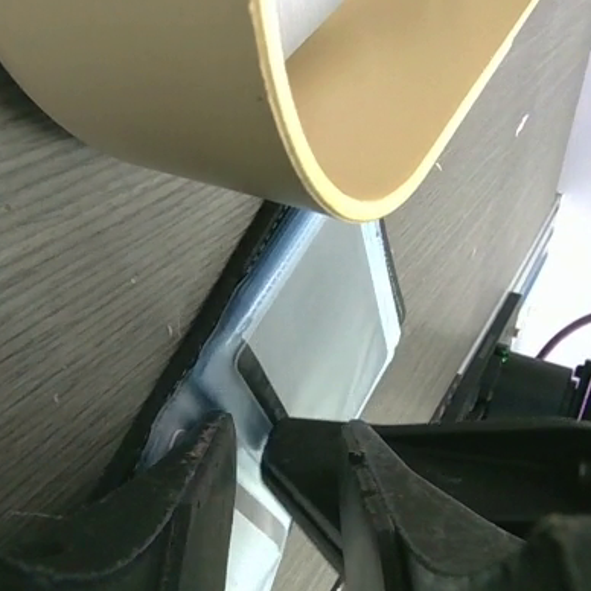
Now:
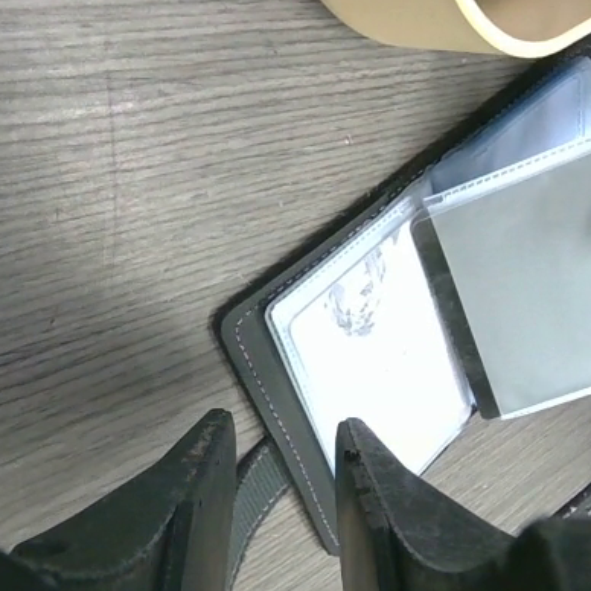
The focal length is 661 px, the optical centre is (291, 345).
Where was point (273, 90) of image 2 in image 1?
[15, 260]
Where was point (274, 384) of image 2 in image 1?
out of view
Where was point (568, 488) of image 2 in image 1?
hidden
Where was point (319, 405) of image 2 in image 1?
out of view
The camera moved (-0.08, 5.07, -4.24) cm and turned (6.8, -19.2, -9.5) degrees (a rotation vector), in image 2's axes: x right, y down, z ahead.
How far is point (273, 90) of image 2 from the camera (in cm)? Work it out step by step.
Match in image 1: (15, 260)
Lens distortion: small
Corrected for the turn = (15, 260) rotated by (-6.8, 19.2, 9.5) degrees = (262, 319)
Shift in y = 319 - 90 = 229 px
Pixels from centre = 319 - 345 = -26 px
Depth = (focal length × move down - pixels from centre × move ahead) / shift = (661 × 5.07 - (-26) × (-4.24)) / 229 = (3351.27 - 110.24) / 229 = 3241.03 / 229 = 14.2 cm
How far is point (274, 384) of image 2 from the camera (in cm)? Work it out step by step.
Match in image 1: out of view, so can't triangulate
Estimated depth ≈ 16.5 cm
